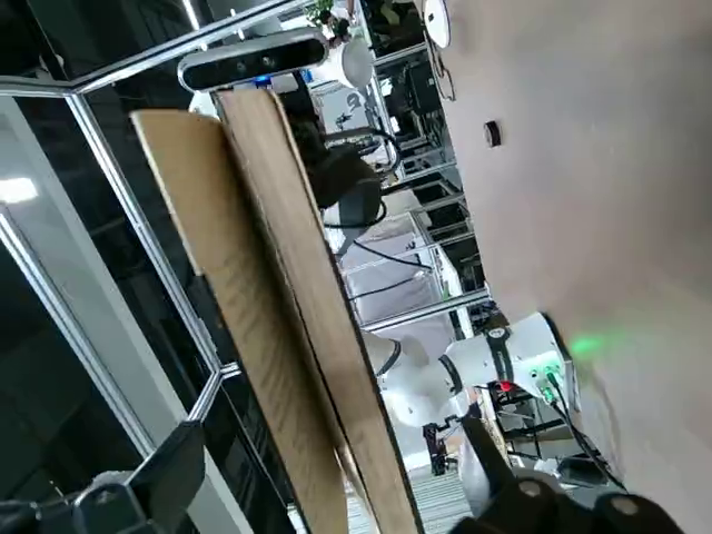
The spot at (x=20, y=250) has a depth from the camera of 101.6 centimetres.
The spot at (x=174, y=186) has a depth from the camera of 13.6 centimetres.
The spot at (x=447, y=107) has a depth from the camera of 135.9 centimetres.
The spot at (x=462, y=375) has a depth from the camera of 97.9 centimetres.
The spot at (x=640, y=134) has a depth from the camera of 45.6 centimetres.
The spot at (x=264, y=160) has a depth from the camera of 16.1 centimetres.
